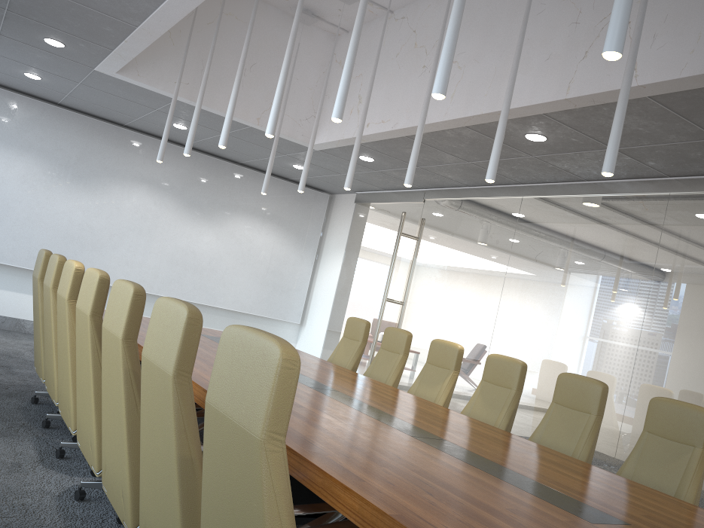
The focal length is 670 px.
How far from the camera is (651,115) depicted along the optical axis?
17.3 ft

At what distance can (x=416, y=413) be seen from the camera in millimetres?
4671

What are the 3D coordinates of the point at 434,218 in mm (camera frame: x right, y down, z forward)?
(1213, -679, 9911)

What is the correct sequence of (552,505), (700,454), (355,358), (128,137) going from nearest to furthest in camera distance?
(552,505) → (700,454) → (355,358) → (128,137)

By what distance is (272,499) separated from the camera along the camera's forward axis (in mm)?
1710

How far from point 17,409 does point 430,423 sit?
3.70 m

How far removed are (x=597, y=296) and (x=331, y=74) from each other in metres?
4.39

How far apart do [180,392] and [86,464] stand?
2.85 m

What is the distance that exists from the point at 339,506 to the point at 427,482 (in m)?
0.48

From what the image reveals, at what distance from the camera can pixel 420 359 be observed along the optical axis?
31.0 ft

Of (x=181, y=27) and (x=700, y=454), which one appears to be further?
(x=181, y=27)

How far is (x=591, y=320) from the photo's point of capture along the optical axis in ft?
23.7

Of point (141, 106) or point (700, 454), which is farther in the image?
point (141, 106)

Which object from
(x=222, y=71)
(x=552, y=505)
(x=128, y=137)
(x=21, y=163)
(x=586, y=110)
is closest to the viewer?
(x=552, y=505)

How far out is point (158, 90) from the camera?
7.85m

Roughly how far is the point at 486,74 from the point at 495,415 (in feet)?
10.0

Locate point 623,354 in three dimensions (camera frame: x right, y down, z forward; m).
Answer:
(2.75, 0.92, 6.82)

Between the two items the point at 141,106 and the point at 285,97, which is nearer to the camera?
the point at 285,97

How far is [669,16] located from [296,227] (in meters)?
8.26

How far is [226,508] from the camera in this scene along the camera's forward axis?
6.33ft

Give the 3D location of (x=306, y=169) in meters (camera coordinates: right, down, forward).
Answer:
(-0.50, -1.05, 7.40)

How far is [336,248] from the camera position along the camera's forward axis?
479 inches

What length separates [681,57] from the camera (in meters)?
4.51
